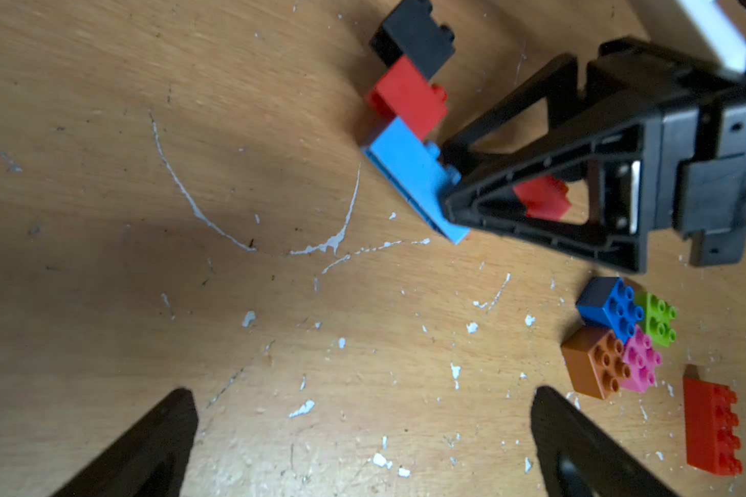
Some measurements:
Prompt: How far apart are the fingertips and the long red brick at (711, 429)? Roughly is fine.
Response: 355 millimeters.

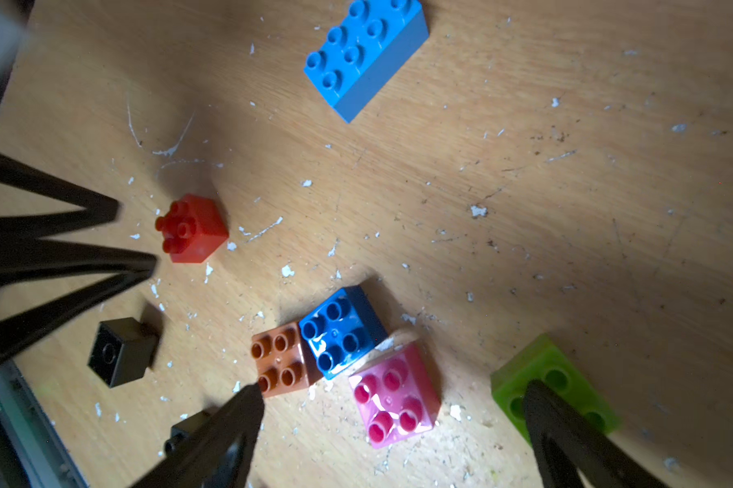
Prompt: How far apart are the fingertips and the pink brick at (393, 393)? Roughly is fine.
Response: 30 millimeters.

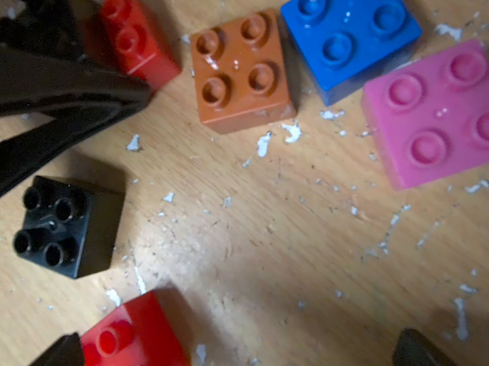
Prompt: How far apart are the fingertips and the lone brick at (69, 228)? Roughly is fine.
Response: 74 millimeters.

